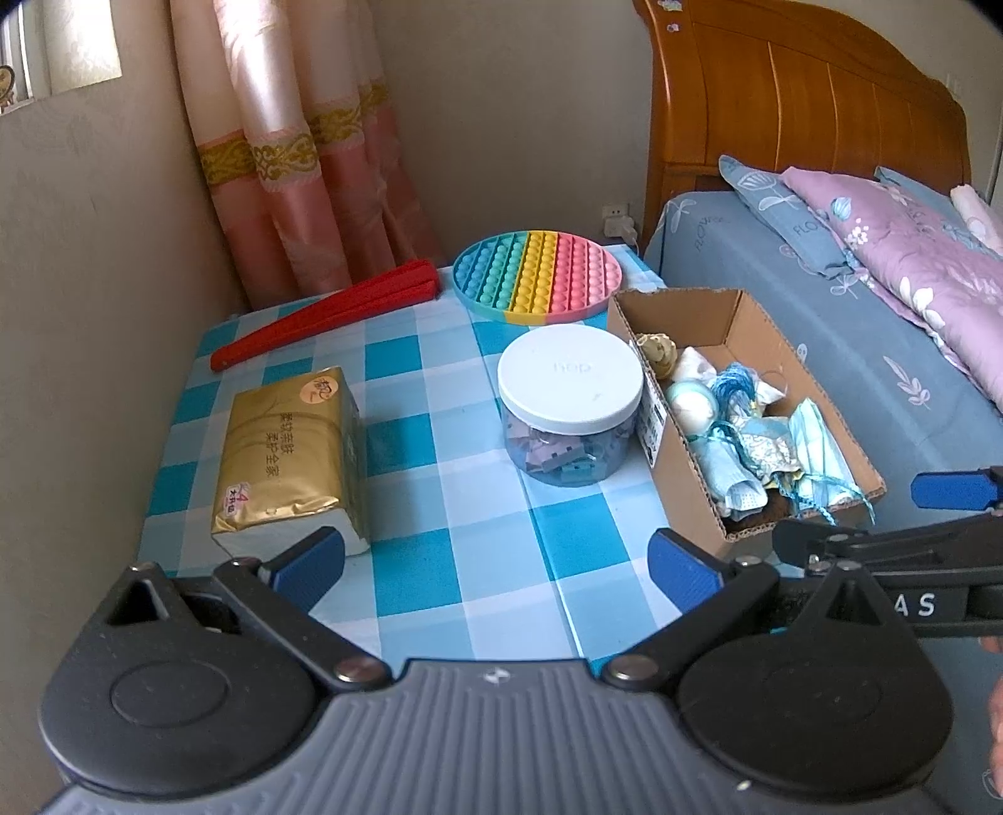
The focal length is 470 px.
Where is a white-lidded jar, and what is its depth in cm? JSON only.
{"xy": [569, 383], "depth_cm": 30.0}
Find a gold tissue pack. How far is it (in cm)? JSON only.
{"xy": [294, 448], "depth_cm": 28.8}
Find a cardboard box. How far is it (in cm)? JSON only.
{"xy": [726, 323], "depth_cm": 39.7}
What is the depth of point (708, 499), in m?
0.233
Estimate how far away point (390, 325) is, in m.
0.480
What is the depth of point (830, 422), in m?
0.273
